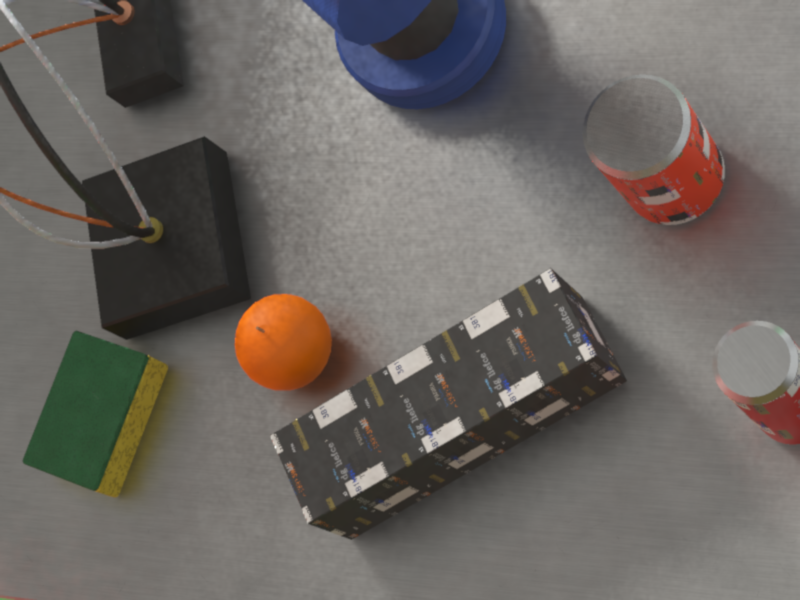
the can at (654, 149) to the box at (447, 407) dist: 0.2 m
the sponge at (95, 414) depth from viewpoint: 1.4 m
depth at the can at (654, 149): 1.2 m
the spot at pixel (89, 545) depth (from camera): 1.4 m
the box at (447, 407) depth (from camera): 1.3 m
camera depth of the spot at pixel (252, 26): 1.5 m
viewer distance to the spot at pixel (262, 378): 1.4 m
